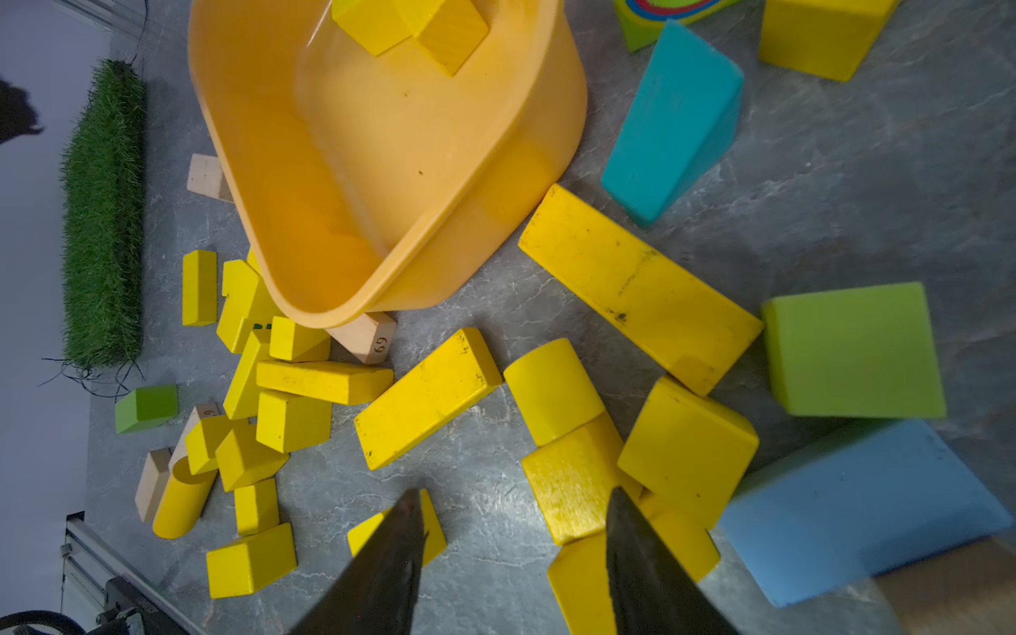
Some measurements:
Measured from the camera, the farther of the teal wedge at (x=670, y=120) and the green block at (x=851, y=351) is the teal wedge.
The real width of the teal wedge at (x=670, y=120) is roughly 3.6 cm.
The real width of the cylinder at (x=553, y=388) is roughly 2.9 cm.
